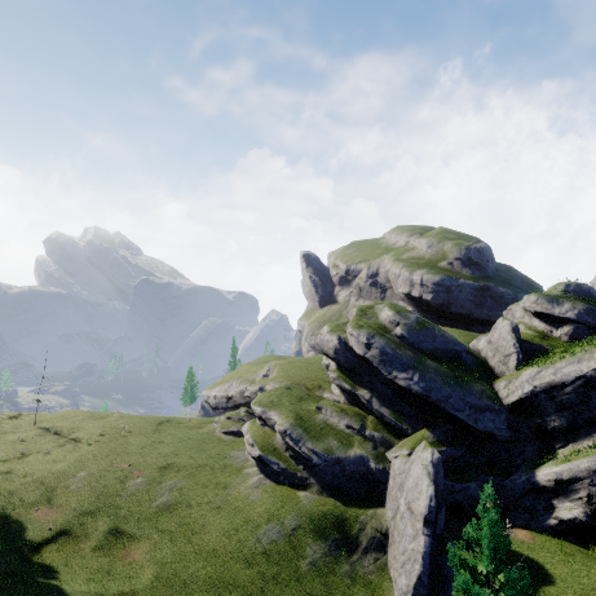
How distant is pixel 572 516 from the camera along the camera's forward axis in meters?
26.7

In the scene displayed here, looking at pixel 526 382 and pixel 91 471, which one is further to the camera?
pixel 91 471

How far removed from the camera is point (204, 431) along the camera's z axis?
4790 centimetres

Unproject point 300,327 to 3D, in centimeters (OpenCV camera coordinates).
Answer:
(42, 557, 7823)

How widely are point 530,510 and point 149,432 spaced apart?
3648cm

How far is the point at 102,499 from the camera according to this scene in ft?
105

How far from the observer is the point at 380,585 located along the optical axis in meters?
27.2

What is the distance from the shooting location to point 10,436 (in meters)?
43.6

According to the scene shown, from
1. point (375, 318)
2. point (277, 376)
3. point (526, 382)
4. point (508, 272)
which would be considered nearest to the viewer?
point (526, 382)

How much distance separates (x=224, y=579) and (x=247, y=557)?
208 centimetres

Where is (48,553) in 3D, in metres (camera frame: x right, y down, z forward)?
(-15.87, 16.25, 26.46)

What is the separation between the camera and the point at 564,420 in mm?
28677

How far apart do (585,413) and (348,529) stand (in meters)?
17.9

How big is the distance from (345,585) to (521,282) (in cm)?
5308

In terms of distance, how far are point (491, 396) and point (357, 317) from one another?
1315 cm

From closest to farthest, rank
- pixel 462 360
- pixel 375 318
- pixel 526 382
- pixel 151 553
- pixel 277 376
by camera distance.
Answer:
pixel 151 553 → pixel 526 382 → pixel 462 360 → pixel 375 318 → pixel 277 376

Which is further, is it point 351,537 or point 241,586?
point 351,537

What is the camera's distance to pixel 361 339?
37.1 meters

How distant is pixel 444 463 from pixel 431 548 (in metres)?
9.18

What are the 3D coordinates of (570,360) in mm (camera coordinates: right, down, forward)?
(18246, 4137, 28396)

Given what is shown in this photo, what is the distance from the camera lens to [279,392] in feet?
138

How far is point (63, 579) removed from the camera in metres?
24.3

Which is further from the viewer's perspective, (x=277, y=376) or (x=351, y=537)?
(x=277, y=376)
